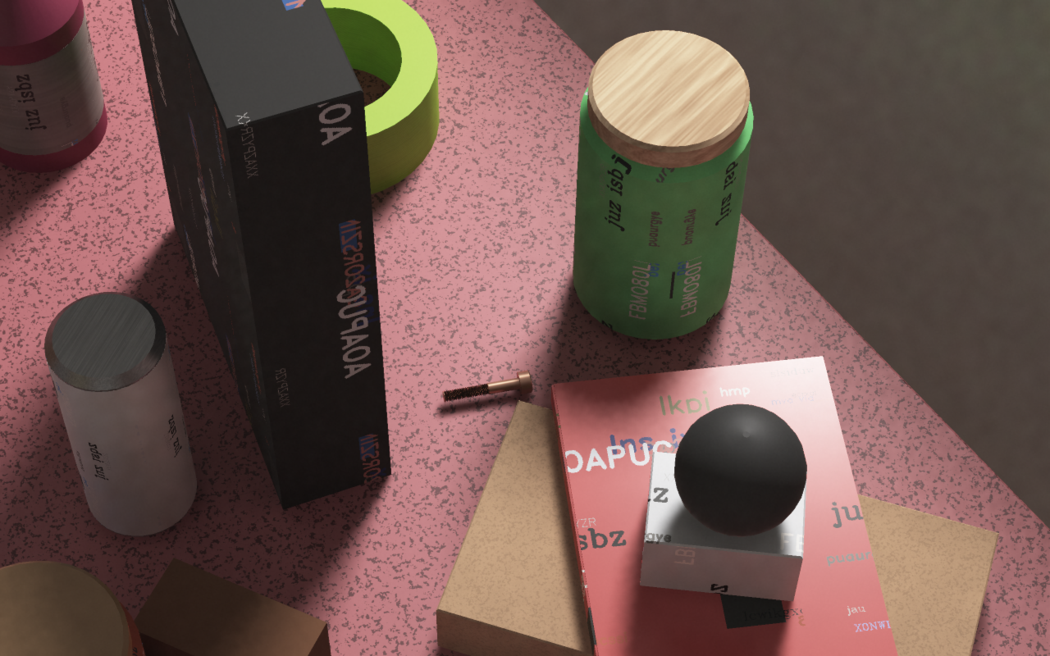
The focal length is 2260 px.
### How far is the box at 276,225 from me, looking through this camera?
91.7cm

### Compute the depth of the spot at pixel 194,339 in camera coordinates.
114.9cm

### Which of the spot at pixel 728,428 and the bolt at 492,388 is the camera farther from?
The bolt at 492,388

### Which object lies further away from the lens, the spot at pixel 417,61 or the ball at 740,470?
The spot at pixel 417,61

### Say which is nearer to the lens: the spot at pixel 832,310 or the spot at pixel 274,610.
The spot at pixel 274,610

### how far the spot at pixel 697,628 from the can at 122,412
27.1cm

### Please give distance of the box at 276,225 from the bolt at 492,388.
23.5cm

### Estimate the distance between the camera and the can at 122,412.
99.1cm

